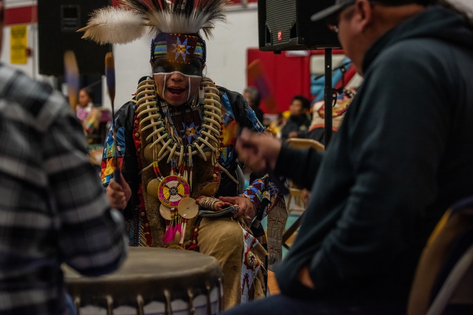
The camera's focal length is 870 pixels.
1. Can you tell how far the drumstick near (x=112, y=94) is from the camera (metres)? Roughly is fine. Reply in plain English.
Looks like 2.4 m.
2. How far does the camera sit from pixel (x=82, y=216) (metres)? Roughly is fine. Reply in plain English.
Close to 1.8 m.
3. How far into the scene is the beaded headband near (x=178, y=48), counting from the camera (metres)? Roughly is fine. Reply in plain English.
Around 2.9 m.
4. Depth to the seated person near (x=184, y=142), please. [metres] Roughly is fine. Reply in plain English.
About 3.0 m.
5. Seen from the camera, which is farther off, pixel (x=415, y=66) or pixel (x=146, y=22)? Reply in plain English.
Pixel (x=146, y=22).
